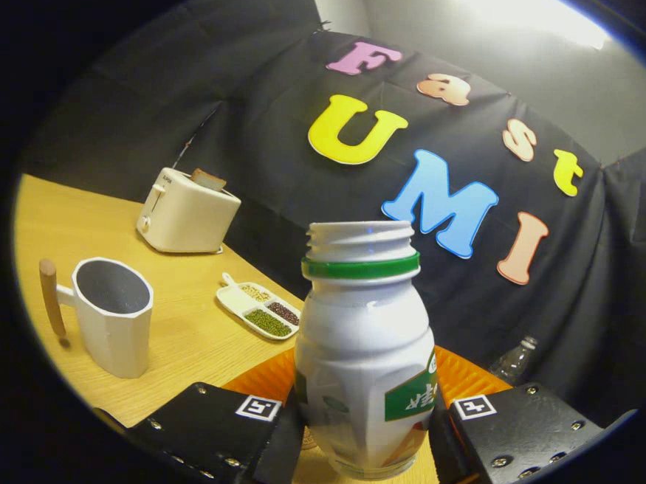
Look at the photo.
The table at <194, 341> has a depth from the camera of 25 cm.
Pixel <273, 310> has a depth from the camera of 39 cm.
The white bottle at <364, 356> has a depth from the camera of 7 cm.
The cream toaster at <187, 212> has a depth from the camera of 42 cm.
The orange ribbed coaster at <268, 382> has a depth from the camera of 9 cm.
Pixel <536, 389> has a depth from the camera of 5 cm.
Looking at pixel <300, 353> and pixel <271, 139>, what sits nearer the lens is pixel <300, 353>.
